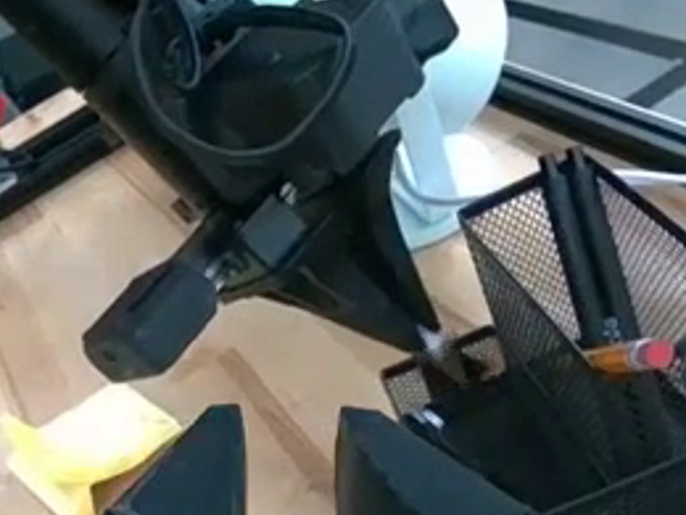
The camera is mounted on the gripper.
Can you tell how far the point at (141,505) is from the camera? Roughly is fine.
3 inches
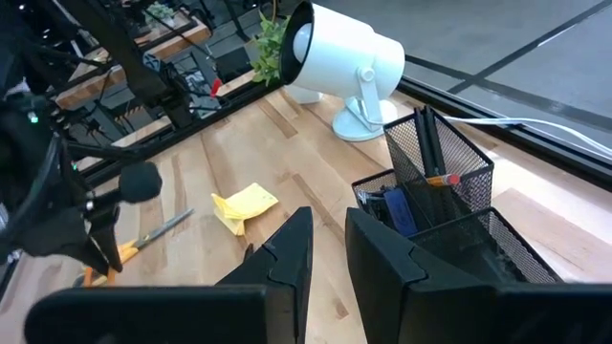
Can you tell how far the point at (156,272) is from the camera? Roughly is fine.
16 inches
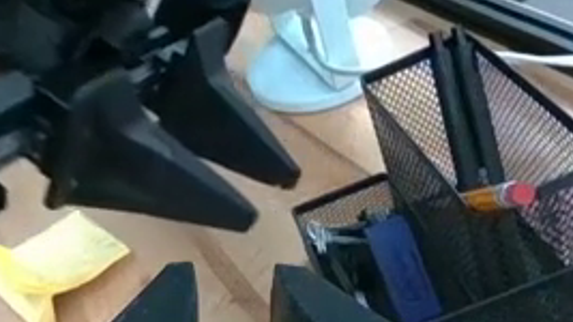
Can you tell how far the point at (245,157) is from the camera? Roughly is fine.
12 inches
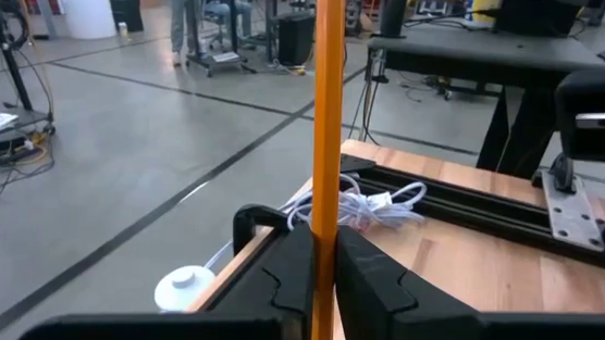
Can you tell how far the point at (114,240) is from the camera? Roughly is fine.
62 inches
